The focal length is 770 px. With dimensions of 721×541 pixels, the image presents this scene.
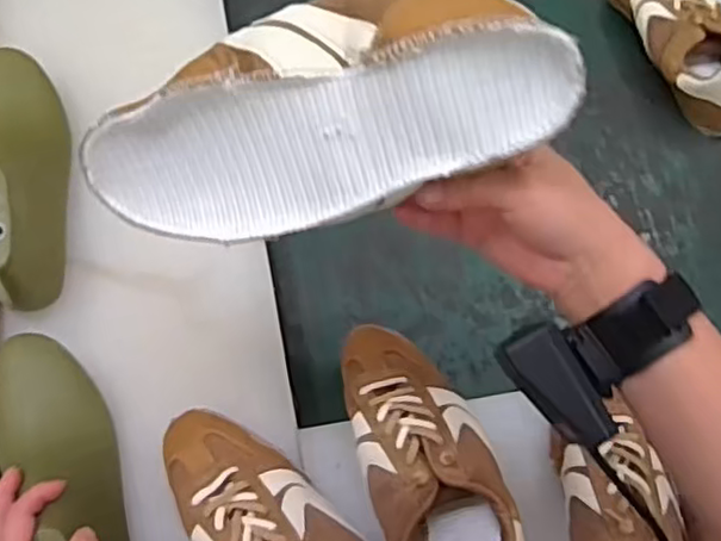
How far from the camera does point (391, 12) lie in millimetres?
350

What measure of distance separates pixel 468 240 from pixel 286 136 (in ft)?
0.404

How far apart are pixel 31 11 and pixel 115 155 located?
45.7 cm

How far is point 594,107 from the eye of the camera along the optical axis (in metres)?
0.786

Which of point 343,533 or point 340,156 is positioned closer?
point 340,156

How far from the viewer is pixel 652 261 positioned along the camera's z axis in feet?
1.266

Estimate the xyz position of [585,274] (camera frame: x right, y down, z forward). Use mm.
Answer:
(114, 3, 394)

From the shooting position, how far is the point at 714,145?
802mm

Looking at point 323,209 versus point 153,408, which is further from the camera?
point 153,408

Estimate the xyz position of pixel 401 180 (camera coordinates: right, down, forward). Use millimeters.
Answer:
(19, -43, 374)

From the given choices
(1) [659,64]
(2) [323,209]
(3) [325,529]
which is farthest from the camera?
(1) [659,64]

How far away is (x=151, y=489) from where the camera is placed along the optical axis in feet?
1.923

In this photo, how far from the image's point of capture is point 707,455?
373 mm

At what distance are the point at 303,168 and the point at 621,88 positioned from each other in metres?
0.529

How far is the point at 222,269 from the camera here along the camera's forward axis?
0.676 meters

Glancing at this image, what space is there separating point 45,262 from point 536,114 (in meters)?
0.447

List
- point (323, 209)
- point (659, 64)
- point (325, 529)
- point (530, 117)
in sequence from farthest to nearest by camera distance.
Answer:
point (659, 64) → point (325, 529) → point (323, 209) → point (530, 117)

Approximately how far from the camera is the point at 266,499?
54.1 cm

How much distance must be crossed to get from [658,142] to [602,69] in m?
0.094

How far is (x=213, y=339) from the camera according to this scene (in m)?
0.648

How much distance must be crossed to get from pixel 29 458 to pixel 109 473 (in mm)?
60

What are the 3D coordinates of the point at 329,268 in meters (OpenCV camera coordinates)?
(-0.029, -0.001, 0.708)

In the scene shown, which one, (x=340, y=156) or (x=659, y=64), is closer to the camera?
(x=340, y=156)
